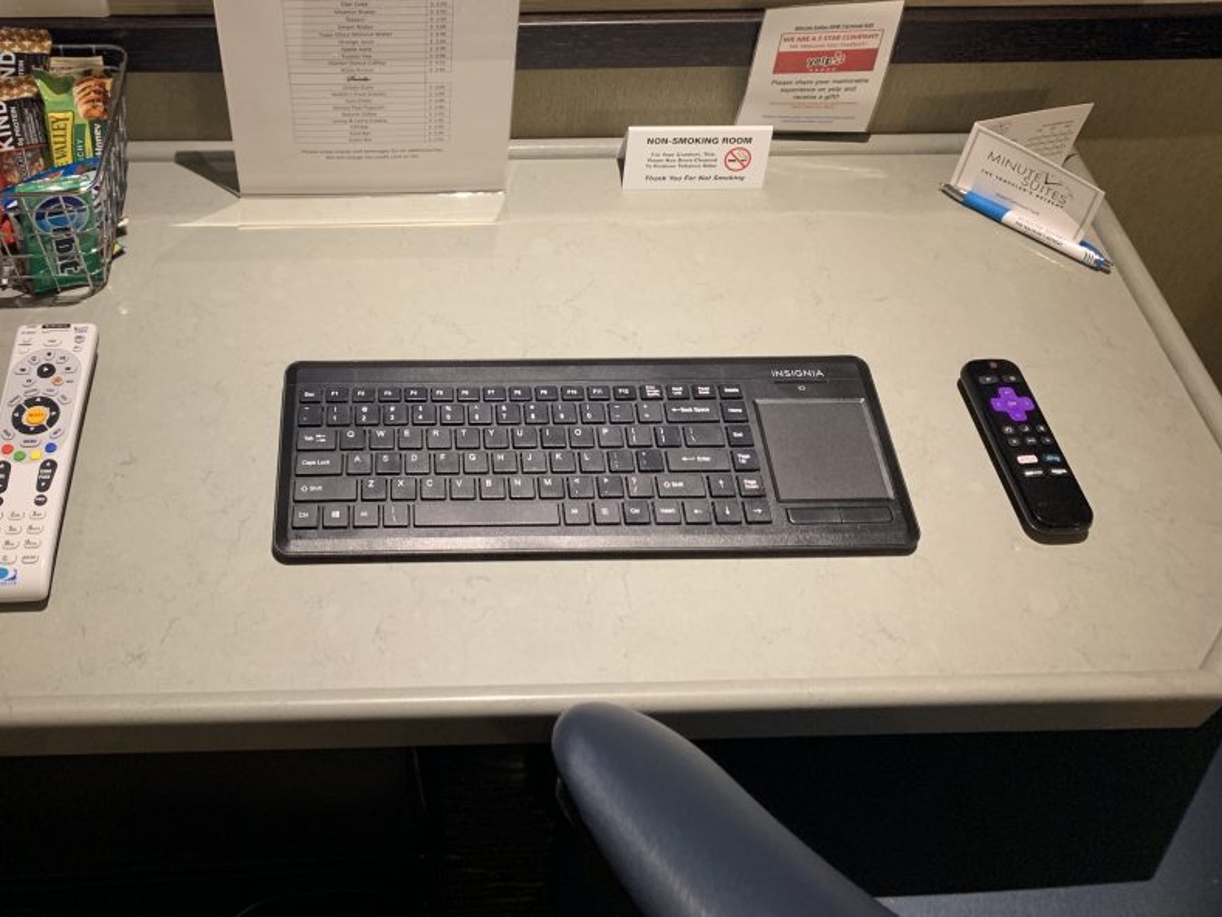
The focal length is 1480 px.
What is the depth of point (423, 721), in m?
0.862
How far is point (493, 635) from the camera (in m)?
0.885
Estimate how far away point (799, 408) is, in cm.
98.7
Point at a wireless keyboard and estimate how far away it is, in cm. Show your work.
Location: (587, 460)
Edge pixels: (284, 460), (892, 460)
Size in the image = 892 − 284 = 608 px
Actual size ≈ 39.4 cm
Depth = focal length × actual size ÷ size in the image = 1480 × 39.4 ÷ 608 = 95.9 cm
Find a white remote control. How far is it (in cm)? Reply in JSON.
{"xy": [31, 462], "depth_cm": 94.4}
